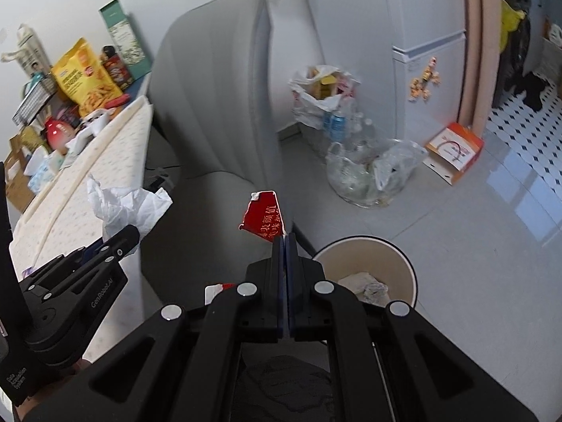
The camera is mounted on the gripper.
**Question:** I want the one farther from the camera, the torn red wrapper or the round beige bin.
**Answer:** the round beige bin

**Question:** Ignore everything else; how wide is the torn red wrapper (mm)?
**Answer:** about 21 millimeters

**Question:** What's the depth to the grey chair (mm)?
**Answer:** about 536 millimeters

**Question:** What's the z-distance of the white fridge from the camera (mm)?
**Answer:** about 557 millimeters

